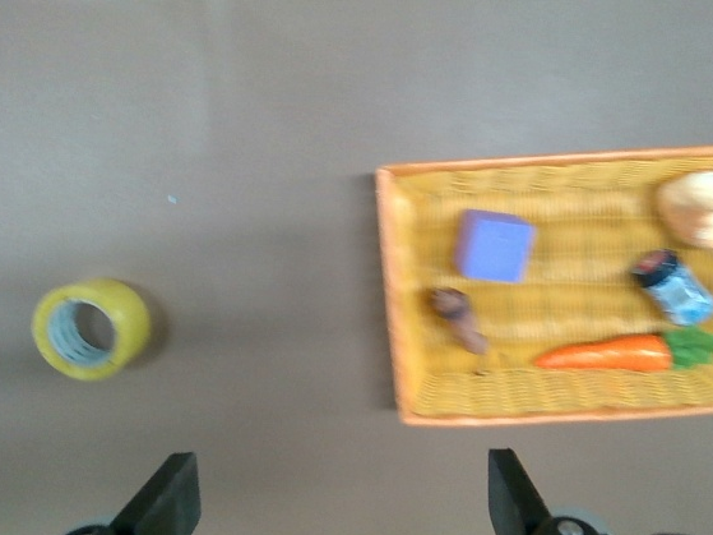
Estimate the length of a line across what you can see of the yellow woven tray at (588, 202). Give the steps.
Real span ≈ 28.3 cm
Opposite edges: (575, 155), (591, 419)
Span in the image = sqrt((591 - 575)^2 + (419 - 155)^2) = 264 px
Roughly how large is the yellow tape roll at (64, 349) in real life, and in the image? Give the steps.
Real span ≈ 11.3 cm
Opposite edges: (80, 282), (104, 377)
Span in the image = sqrt((104 - 80)^2 + (377 - 282)^2) = 98 px
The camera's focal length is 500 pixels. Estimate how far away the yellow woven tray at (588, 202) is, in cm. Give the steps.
Distance from the camera = focal length * real span / span in the image = 500 * 28.3 / 264 = 53.6 cm
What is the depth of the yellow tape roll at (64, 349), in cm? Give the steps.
Distance from the camera = focal length * real span / span in the image = 500 * 11.3 / 98 = 57.7 cm
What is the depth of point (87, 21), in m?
0.532
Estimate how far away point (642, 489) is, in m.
0.623
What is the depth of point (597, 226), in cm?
55.6
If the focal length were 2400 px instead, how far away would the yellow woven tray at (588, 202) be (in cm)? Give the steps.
Distance from the camera = focal length * real span / span in the image = 2400 * 28.3 / 264 = 257.3 cm
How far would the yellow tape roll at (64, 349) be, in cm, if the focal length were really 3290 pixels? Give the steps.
Distance from the camera = focal length * real span / span in the image = 3290 * 11.3 / 98 = 379.4 cm
